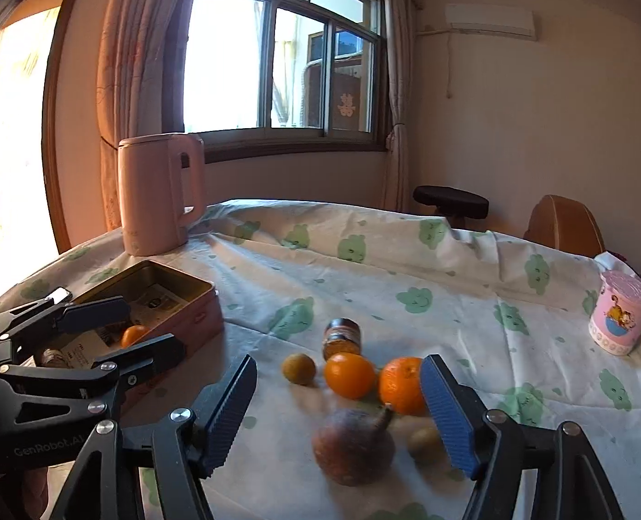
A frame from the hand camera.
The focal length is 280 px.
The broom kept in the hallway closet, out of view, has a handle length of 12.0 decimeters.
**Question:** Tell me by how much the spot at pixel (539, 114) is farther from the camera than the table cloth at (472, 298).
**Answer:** 120 cm

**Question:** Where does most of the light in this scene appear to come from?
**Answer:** Daylight from outside

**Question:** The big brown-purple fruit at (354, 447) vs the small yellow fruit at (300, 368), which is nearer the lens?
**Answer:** The big brown-purple fruit

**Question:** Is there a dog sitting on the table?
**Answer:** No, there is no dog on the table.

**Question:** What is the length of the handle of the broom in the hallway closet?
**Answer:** 12.0 decimeters

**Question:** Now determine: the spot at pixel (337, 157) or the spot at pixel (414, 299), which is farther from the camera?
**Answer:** The spot at pixel (337, 157)

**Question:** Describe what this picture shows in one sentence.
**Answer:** Black robot grippers reach over a table covered with a green-patterned cloth, where several fruits, a small jar, an open box, a pink pitcher and a pink cup sit in a room with a window.

